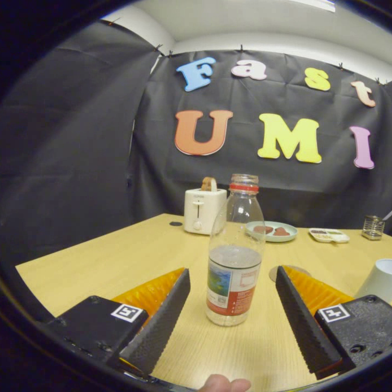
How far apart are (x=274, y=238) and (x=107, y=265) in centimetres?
48.7

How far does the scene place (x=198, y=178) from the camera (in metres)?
0.903

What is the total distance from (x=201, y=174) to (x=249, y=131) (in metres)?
0.368

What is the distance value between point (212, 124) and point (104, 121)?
0.618 m

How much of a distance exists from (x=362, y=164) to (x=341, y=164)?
16.4cm

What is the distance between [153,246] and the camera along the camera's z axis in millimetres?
495

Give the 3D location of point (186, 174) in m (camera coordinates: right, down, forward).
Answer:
(-0.052, -0.127, 0.922)

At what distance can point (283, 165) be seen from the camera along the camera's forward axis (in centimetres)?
80.1

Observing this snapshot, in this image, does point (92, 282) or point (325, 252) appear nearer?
point (92, 282)

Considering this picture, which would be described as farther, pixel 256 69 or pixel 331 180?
pixel 256 69

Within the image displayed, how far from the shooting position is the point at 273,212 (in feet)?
2.633

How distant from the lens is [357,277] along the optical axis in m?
0.229

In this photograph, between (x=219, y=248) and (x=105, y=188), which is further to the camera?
(x=105, y=188)

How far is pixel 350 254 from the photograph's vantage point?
342mm

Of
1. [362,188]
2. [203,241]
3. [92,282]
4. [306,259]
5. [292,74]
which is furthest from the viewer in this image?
[292,74]

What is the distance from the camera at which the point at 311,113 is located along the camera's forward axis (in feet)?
2.531

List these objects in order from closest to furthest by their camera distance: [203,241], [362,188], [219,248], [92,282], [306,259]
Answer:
1. [219,248]
2. [92,282]
3. [306,259]
4. [203,241]
5. [362,188]

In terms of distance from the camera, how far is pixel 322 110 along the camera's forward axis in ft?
2.470

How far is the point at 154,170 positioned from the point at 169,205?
0.234 meters

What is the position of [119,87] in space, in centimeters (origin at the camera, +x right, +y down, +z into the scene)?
(-52.2, -75.2, 81.9)

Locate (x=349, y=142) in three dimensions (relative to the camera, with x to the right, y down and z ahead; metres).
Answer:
(0.847, -0.372, 0.691)

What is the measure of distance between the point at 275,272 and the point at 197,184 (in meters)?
0.656

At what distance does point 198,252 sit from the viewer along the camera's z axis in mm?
458
